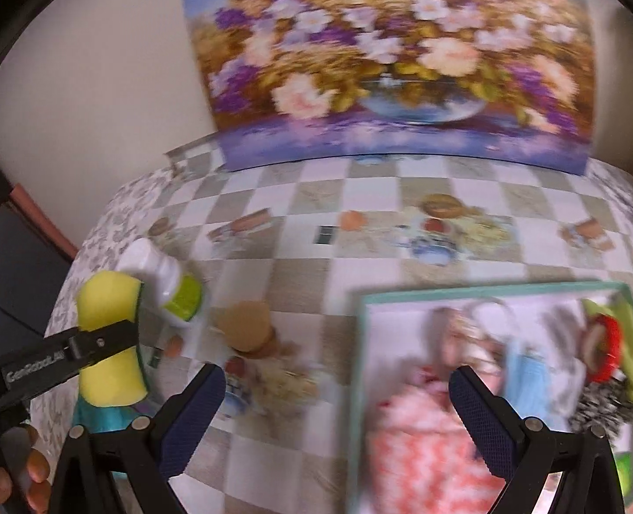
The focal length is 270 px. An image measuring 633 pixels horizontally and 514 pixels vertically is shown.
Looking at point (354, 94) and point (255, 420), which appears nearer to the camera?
point (255, 420)

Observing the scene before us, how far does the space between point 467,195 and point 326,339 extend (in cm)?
22.6

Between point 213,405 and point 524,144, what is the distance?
0.430 m

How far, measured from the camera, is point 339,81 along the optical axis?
297 millimetres

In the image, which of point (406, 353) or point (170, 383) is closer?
point (406, 353)

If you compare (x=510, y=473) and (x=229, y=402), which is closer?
(x=510, y=473)

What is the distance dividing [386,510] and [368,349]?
0.127 meters

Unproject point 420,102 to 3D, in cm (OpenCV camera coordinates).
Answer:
(12.7, -20.4, 28.7)

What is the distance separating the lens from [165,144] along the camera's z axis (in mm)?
524

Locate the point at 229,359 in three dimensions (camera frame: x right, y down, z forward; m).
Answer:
(-0.084, 0.096, 0.234)

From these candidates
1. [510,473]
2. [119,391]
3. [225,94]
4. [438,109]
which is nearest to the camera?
[510,473]

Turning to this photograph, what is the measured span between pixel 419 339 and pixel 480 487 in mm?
126

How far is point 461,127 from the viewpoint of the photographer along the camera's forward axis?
11.37 inches

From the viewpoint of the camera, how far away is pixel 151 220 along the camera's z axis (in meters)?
0.429

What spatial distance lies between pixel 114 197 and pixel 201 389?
0.774 meters

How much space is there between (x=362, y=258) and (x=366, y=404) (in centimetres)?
13.6

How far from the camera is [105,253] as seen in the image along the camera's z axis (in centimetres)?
43.1

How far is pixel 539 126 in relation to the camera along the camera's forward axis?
24.0cm

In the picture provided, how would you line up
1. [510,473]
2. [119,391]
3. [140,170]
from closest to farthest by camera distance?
[510,473], [119,391], [140,170]

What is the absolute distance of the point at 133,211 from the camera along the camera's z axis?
0.483 meters

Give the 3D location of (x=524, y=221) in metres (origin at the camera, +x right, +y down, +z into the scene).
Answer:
(0.229, -0.047, 0.232)

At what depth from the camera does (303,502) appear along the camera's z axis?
0.470ft

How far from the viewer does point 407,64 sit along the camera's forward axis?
0.259 m
